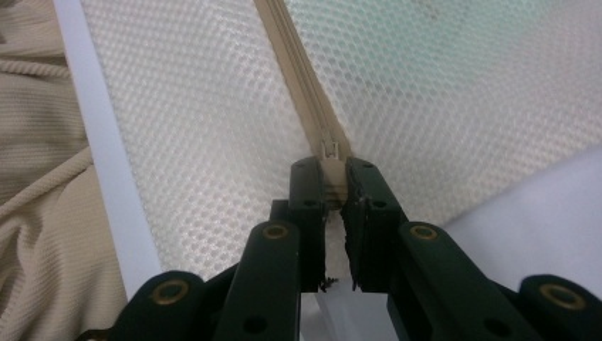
Operator: Give me the range from the camera to the zipper at [298, 78]. In cm, please. Leave out the unit.
Robot: 13.9
Operator: Estimate the distance between the camera and pixel [122, 93]. In cm, please. Leave out the unit.
Robot: 14.7
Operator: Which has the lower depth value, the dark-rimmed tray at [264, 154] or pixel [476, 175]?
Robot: not in this picture
Operator: Tell me the distance from the viewpoint to pixel [260, 77]. In cm, please. Leave out the unit.
Robot: 14.1
Operator: Is pixel [114, 67] farther from the camera than the beige garment at [34, 176]? Yes or no?
Robot: no
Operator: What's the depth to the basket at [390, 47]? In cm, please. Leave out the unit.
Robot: not in this picture
